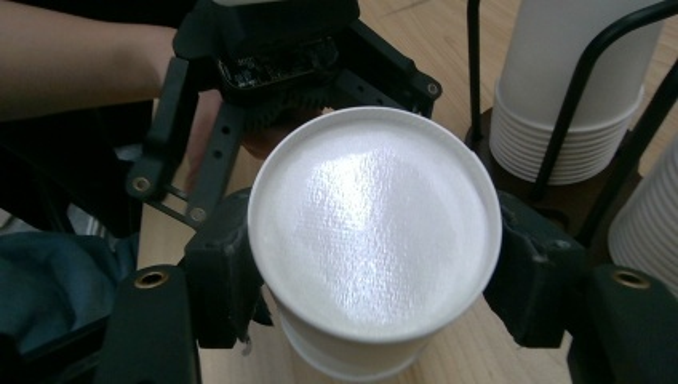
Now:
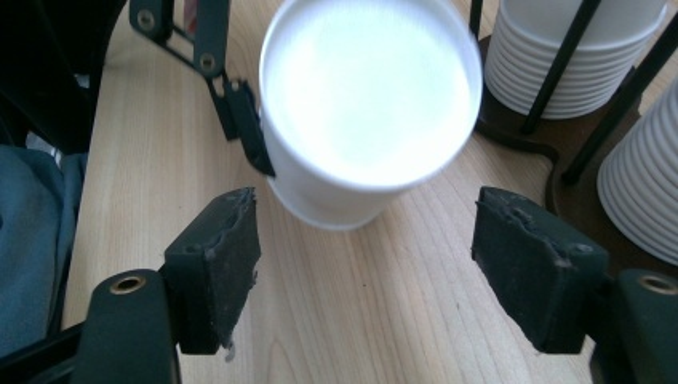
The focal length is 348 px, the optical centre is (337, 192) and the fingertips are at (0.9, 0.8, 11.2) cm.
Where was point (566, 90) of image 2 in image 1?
[566, 162]
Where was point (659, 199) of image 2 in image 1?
[663, 264]
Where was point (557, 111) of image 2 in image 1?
[561, 178]
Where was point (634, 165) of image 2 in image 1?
[640, 230]
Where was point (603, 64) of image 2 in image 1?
[596, 140]
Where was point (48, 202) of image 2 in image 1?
[108, 287]
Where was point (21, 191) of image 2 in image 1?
[88, 282]
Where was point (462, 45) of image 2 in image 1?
[467, 162]
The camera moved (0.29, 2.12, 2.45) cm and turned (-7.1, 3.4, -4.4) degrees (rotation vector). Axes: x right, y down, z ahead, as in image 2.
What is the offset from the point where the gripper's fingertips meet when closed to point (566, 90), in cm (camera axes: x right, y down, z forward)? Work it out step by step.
Match in image 1: (566, 162)
Lens distortion: small
Without the rotation = (566, 162) rotated by (7.1, -3.4, 4.4) degrees = (544, 136)
Parallax in y = 136 − 90 = 46 px
Pixels from centre = 136 − 192 = -56 px
Depth = (focal length × move down − pixels from centre × move ahead) ÷ parallax = (348 × 2.12 − (-56) × 2.45) ÷ 46 = (737.76 − (-137.2)) ÷ 46 = 874.96 ÷ 46 = 19.0 cm
Right of the camera ≈ 12.7 cm
Down from the camera ≈ -5.7 cm
Offset = (right, down, depth) − fingertips = (12.7, -5.7, 19.0) − (0.9, 0.8, 11.2) = (11.8, -6.5, 7.8) cm
Between the fingers? no
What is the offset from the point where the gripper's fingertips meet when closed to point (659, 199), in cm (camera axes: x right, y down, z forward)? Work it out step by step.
Match in image 1: (663, 264)
Lens distortion: small
Without the rotation = (663, 264) rotated by (7.1, -3.4, 4.4) degrees = (616, 240)
Parallax in x = 616 − 659 = -43 px
Pixels from centre = 616 − 337 = 279 px
Depth = (focal length × move right − pixels from centre × move ahead) ÷ parallax = (348 × 0.29 − 279 × 2.45) ÷ (-43) = (100.92 − 683.55) ÷ (-43) = -582.63 ÷ (-43) = 13.5 cm
Right of the camera = (x − centre x) × depth ÷ focal length = (659 − 337) × 13.5 ÷ 348 = 12.5 cm
Down from the camera = (y − centre y) × depth ÷ focal length = (199 − 192) × 13.5 ÷ 348 = 0.3 cm
Offset = (right, down, depth) − fingertips = (12.5, 0.3, 13.5) − (0.9, 0.8, 11.2) = (11.6, -0.5, 2.3) cm
Between the fingers? no
